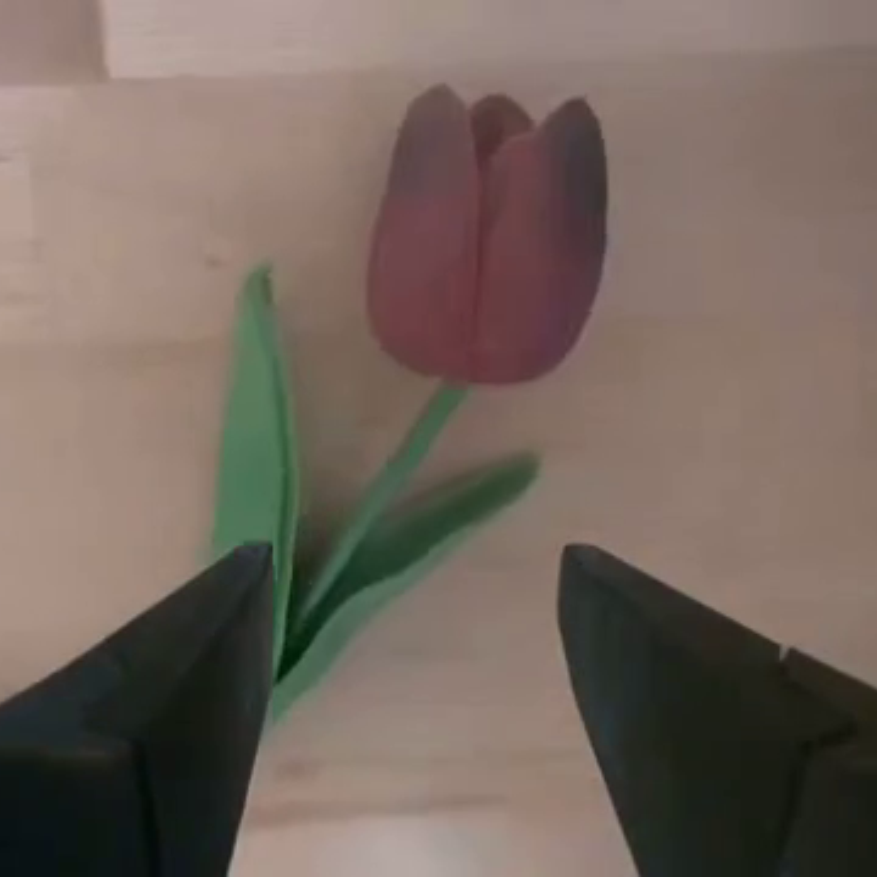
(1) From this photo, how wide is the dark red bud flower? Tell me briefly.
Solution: That'd be about 0.036 m.
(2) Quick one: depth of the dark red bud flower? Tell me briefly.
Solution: Looks like 0.118 m.
